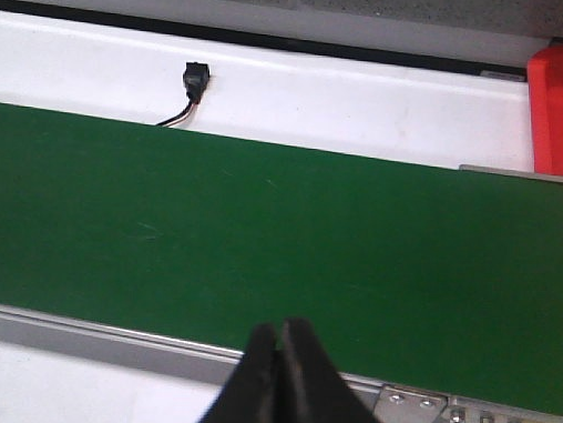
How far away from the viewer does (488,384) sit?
28.1 cm

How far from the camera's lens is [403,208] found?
34.1 centimetres

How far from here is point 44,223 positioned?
341 millimetres

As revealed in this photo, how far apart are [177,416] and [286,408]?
273mm

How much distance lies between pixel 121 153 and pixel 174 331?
5.36 inches

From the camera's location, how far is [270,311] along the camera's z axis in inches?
12.05

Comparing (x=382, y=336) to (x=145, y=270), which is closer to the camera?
(x=382, y=336)

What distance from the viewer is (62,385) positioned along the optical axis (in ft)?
1.158

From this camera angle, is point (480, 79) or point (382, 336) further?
point (480, 79)

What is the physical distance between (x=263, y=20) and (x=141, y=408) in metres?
0.355

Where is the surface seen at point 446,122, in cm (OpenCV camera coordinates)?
(14.2, -7.6, 47.3)

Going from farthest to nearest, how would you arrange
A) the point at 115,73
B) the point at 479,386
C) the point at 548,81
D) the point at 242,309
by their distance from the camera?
the point at 115,73, the point at 548,81, the point at 242,309, the point at 479,386

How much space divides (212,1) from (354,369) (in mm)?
370

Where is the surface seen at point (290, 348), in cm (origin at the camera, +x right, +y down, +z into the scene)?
(0.2, 2.5, 10.0)

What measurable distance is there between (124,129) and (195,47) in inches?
7.35

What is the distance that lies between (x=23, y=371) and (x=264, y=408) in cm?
33.3

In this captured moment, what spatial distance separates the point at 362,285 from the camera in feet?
1.028

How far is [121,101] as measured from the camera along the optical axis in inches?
19.51

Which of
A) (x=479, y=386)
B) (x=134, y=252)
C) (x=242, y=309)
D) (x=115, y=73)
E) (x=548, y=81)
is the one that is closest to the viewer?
(x=479, y=386)

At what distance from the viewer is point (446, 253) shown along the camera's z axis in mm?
324

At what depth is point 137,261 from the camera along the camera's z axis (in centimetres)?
32.5

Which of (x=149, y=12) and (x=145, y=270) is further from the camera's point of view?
(x=149, y=12)

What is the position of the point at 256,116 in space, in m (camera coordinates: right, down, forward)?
(-0.022, -0.084, 0.482)
